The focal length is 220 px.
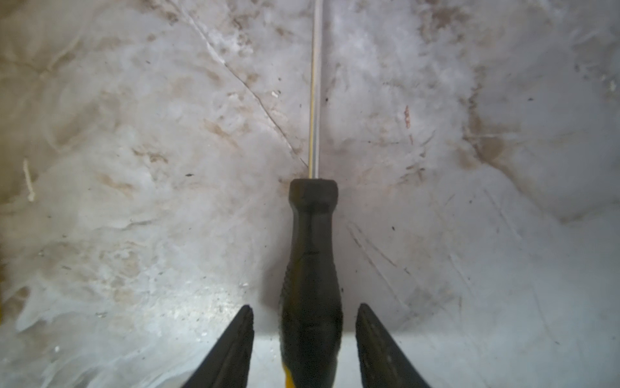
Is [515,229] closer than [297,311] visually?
No

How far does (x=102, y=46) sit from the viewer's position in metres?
0.097

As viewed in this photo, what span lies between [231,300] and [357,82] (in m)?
0.114

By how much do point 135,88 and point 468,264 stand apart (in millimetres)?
176

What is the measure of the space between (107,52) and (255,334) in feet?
0.461

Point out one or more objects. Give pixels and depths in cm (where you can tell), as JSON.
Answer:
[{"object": "shaft", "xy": [315, 101], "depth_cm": 10.0}, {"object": "screwdriver", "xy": [312, 251]}, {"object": "yellow butt", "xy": [288, 375]}, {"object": "table", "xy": [134, 201], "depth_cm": 10.2}]

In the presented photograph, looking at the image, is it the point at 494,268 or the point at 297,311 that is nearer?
the point at 297,311

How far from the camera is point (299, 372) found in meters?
0.081

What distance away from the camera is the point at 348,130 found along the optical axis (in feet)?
0.333

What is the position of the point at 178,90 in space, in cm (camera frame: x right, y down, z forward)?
(-5.8, -4.3, 9.9)

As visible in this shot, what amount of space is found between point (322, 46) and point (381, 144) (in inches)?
1.96

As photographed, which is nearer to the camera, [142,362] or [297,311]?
[297,311]

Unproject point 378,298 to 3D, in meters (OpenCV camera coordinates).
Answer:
(0.036, 0.049, 0.107)

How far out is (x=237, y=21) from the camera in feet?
0.320

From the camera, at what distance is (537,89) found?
10.2 centimetres

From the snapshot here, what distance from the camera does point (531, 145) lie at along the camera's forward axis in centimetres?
10.4

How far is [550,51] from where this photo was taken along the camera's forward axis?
101mm

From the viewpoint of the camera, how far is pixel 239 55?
0.098 meters
